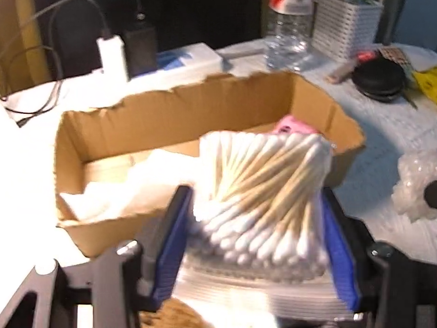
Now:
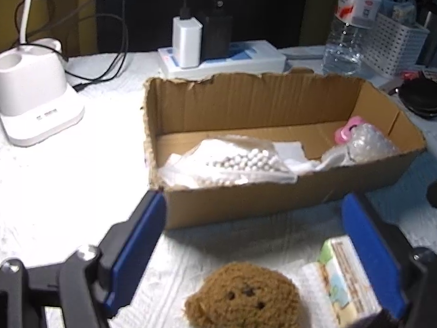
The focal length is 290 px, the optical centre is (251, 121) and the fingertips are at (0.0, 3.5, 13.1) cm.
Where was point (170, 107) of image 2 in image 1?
[90, 135]
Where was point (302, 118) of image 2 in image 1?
[231, 125]
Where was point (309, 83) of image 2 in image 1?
[230, 88]
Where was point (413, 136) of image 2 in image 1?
[350, 131]
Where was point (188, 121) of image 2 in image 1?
[110, 145]
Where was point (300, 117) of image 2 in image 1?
[228, 124]
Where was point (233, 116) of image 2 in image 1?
[154, 134]
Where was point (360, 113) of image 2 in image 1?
[293, 112]
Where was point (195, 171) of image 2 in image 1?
[108, 199]
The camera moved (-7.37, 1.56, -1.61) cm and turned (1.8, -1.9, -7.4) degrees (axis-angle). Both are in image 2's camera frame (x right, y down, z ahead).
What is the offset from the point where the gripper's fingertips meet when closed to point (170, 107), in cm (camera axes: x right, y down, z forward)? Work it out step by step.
Same point in image 1: (90, 135)
Lens distortion: too large to triangulate
Estimated depth ~ 27.5 cm
Right of the camera ~ -7.9 cm
Down from the camera ~ -1.3 cm
From the fingertips = (right, down, depth) - fingertips = (-7.9, -1.3, 27.5) - (0.0, 3.5, 13.1) = (-7.9, -4.8, 14.4) cm
Between the fingers? no
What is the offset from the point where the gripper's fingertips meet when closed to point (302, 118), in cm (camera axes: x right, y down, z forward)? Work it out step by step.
Same point in image 1: (231, 125)
Lens distortion: small
Corrected for the turn = (231, 125) rotated by (-1.8, 1.9, 7.4) degrees = (240, 132)
Disparity in x = 240 - 302 = -62 px
Pixels from centre = 240 - 251 = -11 px
Depth = (focal length * move right - pixels from centre * move ahead) / disparity = (290 * (-7.37) - (-11) * (-1.61)) / (-62) = (-2137.3 - 17.71) / (-62) = -2155.01 / (-62) = 34.8 cm
Right of the camera = (x - centre x) * depth / focal length = (302 - 251) * 34.8 / 290 = 6.1 cm
Down from the camera = (y - centre y) * depth / focal length = (118 - 121) * 34.8 / 290 = -0.4 cm
From the fingertips = (right, down, depth) - fingertips = (6.1, -0.4, 34.8) - (0.0, 3.5, 13.1) = (6.1, -3.9, 21.7) cm
Between the fingers? no
